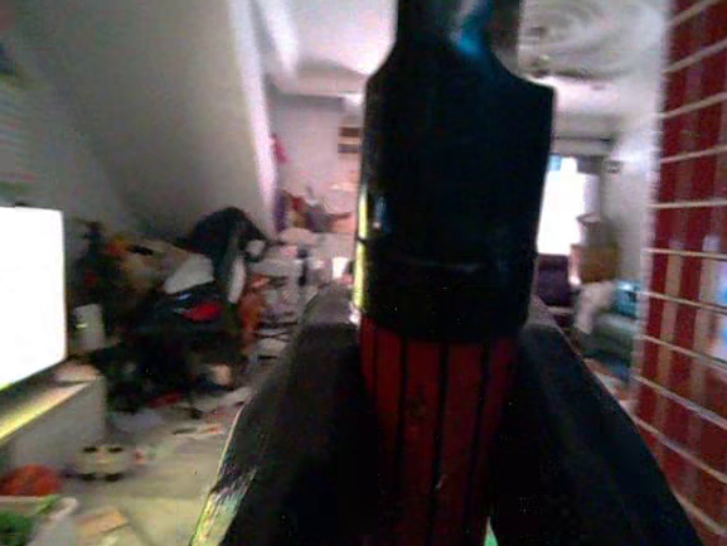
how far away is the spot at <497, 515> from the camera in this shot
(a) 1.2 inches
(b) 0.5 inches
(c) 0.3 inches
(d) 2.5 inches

d

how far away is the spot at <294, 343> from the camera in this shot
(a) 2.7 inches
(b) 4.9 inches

a

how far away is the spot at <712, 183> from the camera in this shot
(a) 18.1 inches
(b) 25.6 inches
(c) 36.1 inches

a

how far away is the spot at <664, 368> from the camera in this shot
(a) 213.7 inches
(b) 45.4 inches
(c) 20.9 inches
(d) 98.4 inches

c

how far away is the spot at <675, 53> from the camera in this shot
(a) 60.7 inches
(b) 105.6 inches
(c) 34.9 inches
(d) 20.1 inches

d

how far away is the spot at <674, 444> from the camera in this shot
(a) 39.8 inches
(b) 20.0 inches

b

